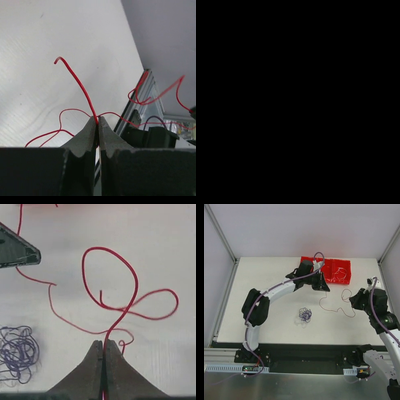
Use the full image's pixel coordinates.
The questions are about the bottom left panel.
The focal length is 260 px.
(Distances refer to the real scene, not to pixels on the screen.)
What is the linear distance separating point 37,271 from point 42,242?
55 mm

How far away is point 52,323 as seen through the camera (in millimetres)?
433

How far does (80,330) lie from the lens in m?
0.41

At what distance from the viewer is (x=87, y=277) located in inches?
16.73

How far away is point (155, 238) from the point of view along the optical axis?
39.2cm

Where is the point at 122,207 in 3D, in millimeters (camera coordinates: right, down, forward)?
(39, -153, 425)

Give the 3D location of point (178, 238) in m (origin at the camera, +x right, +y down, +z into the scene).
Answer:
(0.118, -0.092, 0.378)

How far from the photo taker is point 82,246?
1.443 ft

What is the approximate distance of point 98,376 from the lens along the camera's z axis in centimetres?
9.0

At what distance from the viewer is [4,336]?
467 millimetres

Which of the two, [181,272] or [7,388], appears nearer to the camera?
[181,272]

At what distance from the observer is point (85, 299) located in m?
0.42

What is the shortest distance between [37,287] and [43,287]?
0.01 metres

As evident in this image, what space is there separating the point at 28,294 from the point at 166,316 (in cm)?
24.6

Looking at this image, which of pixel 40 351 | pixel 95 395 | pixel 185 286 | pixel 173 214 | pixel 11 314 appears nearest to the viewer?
pixel 95 395

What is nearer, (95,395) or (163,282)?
(95,395)

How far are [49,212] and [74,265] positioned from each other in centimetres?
12.2

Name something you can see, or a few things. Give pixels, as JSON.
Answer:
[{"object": "red cable", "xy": [83, 271]}]
